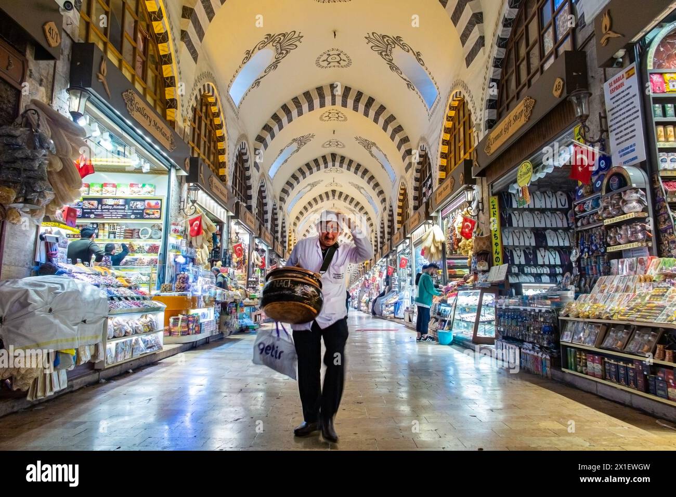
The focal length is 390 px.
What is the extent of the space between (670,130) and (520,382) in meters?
2.47

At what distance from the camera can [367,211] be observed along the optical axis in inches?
996

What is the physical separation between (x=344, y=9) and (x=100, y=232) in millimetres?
7173

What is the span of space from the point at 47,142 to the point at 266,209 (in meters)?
13.0

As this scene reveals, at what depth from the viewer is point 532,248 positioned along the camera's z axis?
21.4 feet

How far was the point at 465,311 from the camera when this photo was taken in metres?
6.30

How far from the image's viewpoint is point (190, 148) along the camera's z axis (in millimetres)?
7230

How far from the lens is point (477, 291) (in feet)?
19.7

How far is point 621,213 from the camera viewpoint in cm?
322

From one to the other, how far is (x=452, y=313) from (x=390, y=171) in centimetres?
1063

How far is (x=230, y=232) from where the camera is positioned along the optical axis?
10.4 metres

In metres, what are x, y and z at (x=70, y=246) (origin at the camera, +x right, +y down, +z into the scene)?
(-3.06, -0.02, 4.46)

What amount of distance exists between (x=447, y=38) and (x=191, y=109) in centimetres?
527

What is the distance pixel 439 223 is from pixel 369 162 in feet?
29.5

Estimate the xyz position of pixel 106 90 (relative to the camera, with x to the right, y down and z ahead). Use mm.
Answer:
(-2460, -1679, 4137)

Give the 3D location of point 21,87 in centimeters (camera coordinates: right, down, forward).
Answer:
(-243, -124, 299)

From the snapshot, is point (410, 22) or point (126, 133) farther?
point (410, 22)

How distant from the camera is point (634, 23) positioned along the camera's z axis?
3027 millimetres

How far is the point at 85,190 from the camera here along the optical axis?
6.39 metres

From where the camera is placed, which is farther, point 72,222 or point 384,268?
point 384,268
